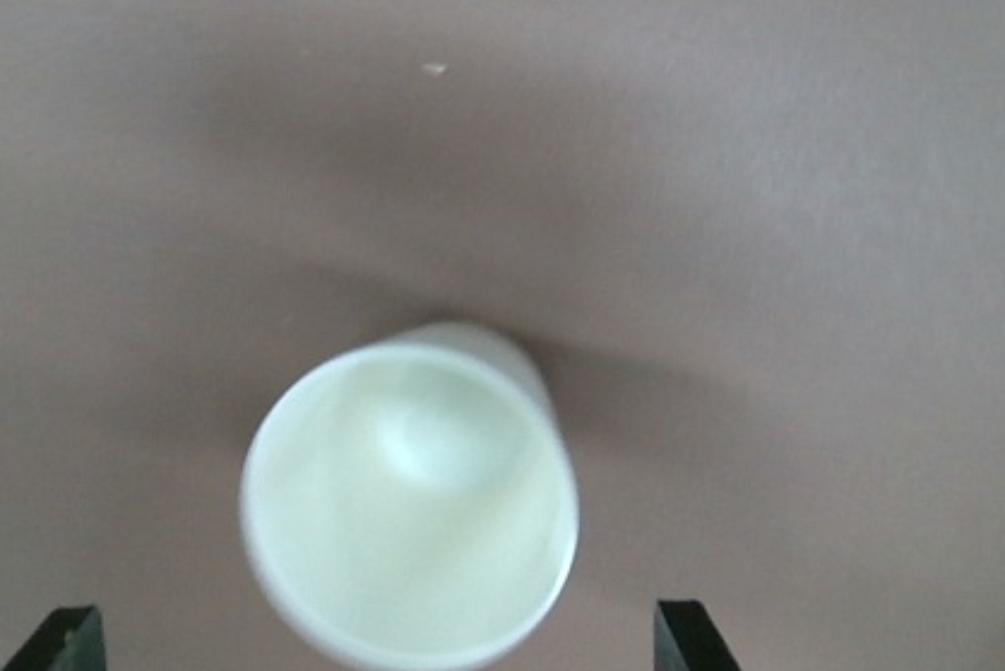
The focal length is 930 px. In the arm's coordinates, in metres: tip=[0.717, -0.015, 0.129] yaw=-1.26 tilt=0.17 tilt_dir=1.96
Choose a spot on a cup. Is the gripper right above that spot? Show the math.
Cup: at (412, 501)
Going straight down, the gripper lands at: (472, 419)
Error right in the image ≈ -0.017 m
Error up in the image ≈ -0.022 m
Image right, in the arm's axes = (cos(yaw), sin(yaw)) = (cos(-1.26), sin(-1.26)) = (0.306, -0.952)
Image up, in the arm's axes = (-sin(yaw), cos(yaw)) = (0.952, 0.306)
Move = error right × image right + error up × image up = -0.017 × (0.306, -0.952) + (-0.022) × (0.952, 0.306) = (-0.026, 0.009) m
Target = tip + move = (0.717, -0.015) + (-0.026, 0.009) = (0.691, -0.006) m
Distance to move = √((-0.026)² + 0.009²) = 0.028 m
Lined up (within 0.02 m)? 0.028 ≥ 0.02, so no
